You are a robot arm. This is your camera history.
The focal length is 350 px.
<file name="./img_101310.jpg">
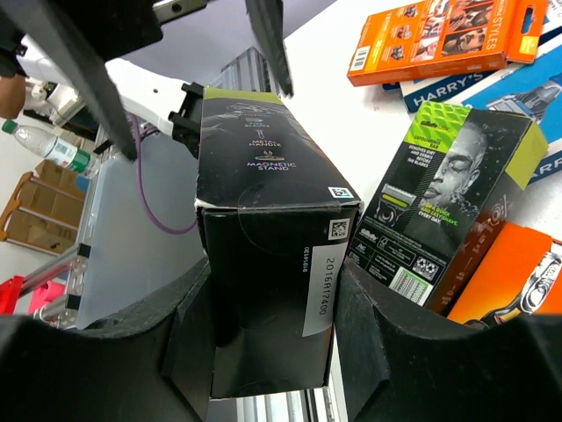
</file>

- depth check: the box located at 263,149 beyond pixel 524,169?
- nope
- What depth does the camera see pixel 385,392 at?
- ~6.8 centimetres
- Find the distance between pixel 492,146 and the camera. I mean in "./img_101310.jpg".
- ~26.5 centimetres
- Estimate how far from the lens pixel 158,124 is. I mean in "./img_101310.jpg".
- ~46.6 centimetres
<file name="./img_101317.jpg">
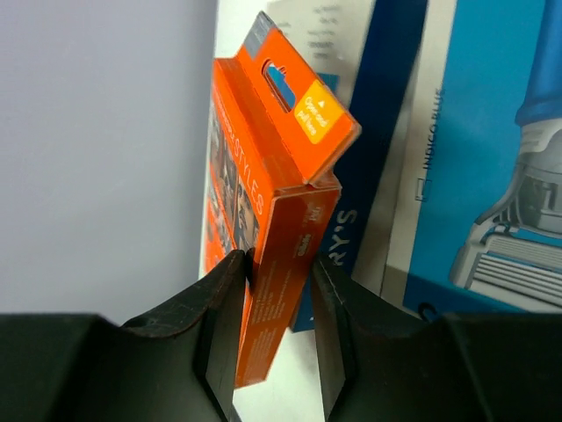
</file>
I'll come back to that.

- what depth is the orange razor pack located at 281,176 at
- ~11.3 centimetres
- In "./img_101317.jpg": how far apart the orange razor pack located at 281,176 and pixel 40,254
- ~45.7 centimetres
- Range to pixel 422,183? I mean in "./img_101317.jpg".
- ~12.9 centimetres
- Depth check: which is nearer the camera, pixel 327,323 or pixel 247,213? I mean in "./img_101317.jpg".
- pixel 327,323
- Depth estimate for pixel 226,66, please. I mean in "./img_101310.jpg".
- ~74.6 centimetres
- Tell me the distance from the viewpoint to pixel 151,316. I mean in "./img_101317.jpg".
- ~7.8 centimetres
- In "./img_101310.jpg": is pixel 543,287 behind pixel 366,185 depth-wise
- nope
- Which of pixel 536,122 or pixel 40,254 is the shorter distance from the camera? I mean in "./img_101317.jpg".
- pixel 536,122
